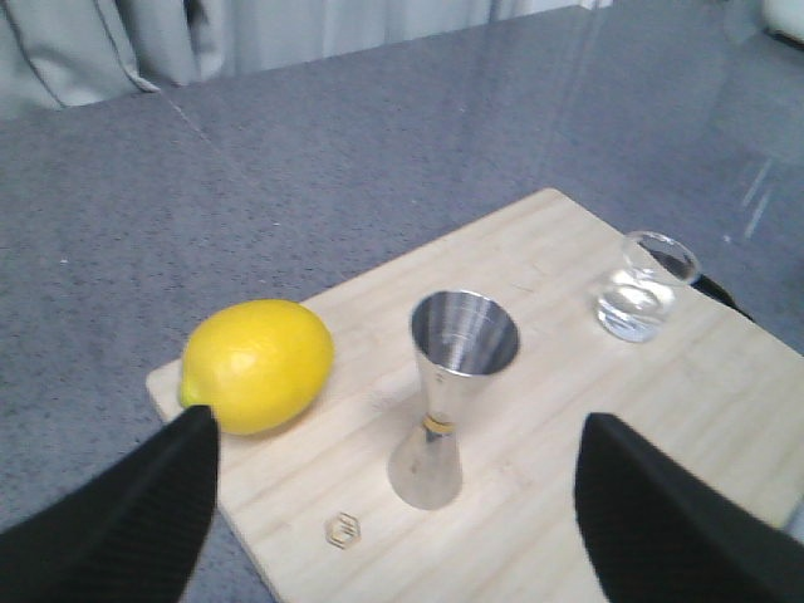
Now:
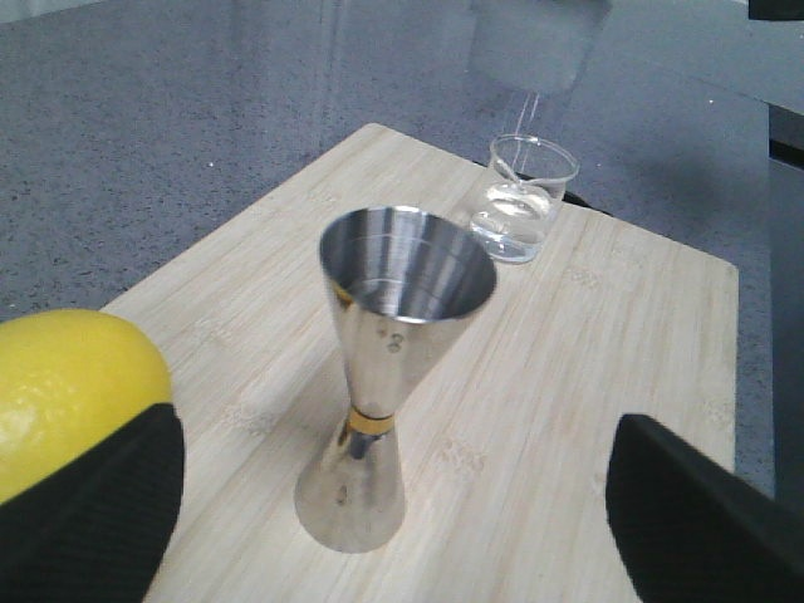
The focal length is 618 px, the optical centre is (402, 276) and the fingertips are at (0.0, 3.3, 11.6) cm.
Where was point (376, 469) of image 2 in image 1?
[437, 457]
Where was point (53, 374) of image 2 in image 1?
[267, 339]
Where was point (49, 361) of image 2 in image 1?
[266, 330]
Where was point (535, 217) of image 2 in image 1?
[658, 307]
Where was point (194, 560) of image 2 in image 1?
[319, 472]
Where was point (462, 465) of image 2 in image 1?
[513, 481]
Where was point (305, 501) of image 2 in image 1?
[394, 463]
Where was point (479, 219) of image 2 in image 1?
[607, 296]
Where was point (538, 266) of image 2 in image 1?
[650, 349]
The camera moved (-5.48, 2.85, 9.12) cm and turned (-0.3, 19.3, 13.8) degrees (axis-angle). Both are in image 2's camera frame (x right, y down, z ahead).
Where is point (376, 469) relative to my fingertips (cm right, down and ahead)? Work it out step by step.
Match in image 1: (437, 457)
Lens distortion: small
Without the rotation = (437, 457) rotated by (0.3, -19.3, -13.8) degrees = (270, 470)
Disparity in x = 270 - 376 = -106 px
Pixels from centre = 270 - 402 = -132 px
Depth = (focal length × move right - pixels from centre × move ahead) / disparity = (618 × (-5.48) - (-132) × 9.12) / (-106) = (-3386.64 - (-1203.84)) / (-106) = -2182.8 / (-106) = 20.6 cm
Right of the camera = (x - centre x) × depth / focal length = (376 - 402) × 20.6 / 618 = -0.9 cm
Down from the camera = (y - centre y) × depth / focal length = (469 - 276) × 20.6 / 618 = 6.4 cm
Offset = (right, down, depth) - fingertips = (-0.9, 6.4, 20.6) - (0.0, 3.3, 11.6) = (-0.9, 3.1, 9.0) cm
Between the fingers? no
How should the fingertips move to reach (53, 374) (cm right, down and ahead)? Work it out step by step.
Match in image 1: (267, 339)
Lens distortion: small
Without the rotation = (267, 339) rotated by (0.3, -19.3, -13.8) degrees = (47, 406)
Disparity in y = 406 - 374 = 32 px
Pixels from centre = 406 - 276 = 130 px
Depth = (focal length × move down - pixels from centre × move ahead) / disparity = (618 × 2.85 - 130 × 9.12) / 32 = (1761.3 - 1185.6) / 32 = 575.7 / 32 = 18.0 cm
Right of the camera ≈ -10.0 cm
Down from the camera ≈ 2.8 cm
Offset = (right, down, depth) - fingertips = (-10.0, 2.8, 18.0) - (0.0, 3.3, 11.6) = (-10.0, -0.5, 6.4) cm
Between the fingers? no
